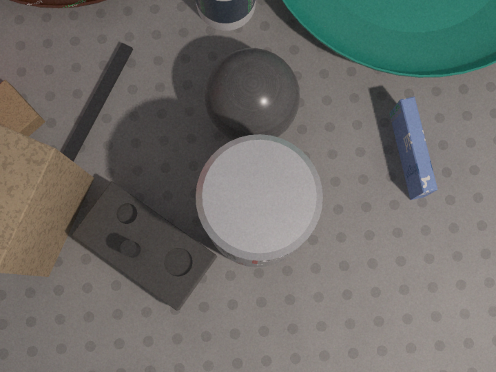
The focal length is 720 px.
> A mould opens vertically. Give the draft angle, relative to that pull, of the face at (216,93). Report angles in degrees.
42
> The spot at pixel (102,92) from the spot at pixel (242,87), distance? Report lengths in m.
0.12
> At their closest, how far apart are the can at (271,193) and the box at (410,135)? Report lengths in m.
0.08
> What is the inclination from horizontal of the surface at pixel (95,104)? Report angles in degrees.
0
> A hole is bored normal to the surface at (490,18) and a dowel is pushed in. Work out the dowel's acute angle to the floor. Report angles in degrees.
69
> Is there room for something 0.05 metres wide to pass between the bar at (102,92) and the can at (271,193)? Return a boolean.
True
